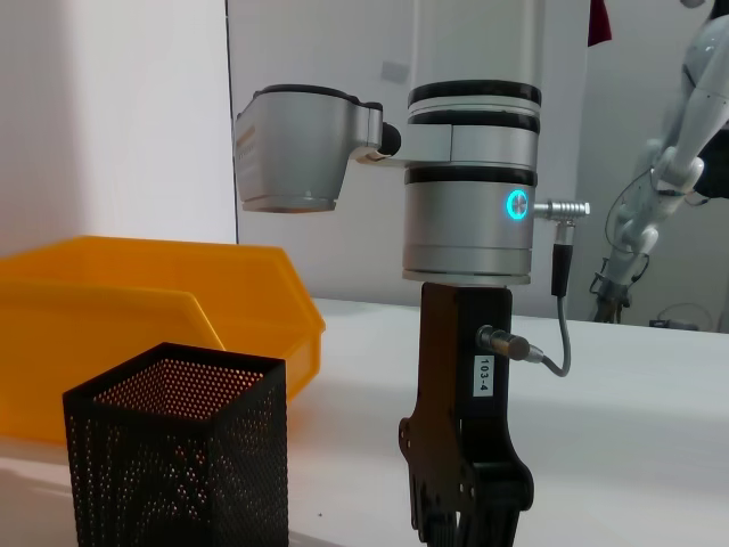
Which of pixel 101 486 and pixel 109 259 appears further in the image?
pixel 109 259

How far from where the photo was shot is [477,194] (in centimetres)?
26.3

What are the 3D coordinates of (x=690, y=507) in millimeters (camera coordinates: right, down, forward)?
(194, 135, 407)

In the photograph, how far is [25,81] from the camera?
0.525m

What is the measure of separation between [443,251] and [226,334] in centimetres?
32.6

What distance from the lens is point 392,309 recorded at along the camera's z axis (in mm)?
796

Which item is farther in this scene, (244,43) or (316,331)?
(244,43)

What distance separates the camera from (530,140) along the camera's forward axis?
0.881 ft

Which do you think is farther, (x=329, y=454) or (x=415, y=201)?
(x=329, y=454)

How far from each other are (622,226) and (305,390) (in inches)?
61.26

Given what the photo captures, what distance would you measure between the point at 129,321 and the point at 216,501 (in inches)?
7.02

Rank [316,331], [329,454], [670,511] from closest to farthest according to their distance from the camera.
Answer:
[670,511], [329,454], [316,331]

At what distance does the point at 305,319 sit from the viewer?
535 millimetres

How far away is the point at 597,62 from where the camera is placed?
2.075 meters

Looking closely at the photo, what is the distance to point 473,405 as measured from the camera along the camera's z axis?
0.283 m

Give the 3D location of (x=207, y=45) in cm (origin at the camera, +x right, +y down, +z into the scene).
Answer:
(-16.6, -25.8, 77.8)

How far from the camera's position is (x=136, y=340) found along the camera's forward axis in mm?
432

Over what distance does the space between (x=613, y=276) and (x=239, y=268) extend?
5.332 ft

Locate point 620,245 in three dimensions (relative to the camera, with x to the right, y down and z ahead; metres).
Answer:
(0.713, -0.084, 1.891)

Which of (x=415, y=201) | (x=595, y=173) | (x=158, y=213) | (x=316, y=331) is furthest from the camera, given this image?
(x=595, y=173)

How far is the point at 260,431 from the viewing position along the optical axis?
0.315m

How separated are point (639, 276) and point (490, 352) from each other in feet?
5.990

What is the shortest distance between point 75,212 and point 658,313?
6.412 ft
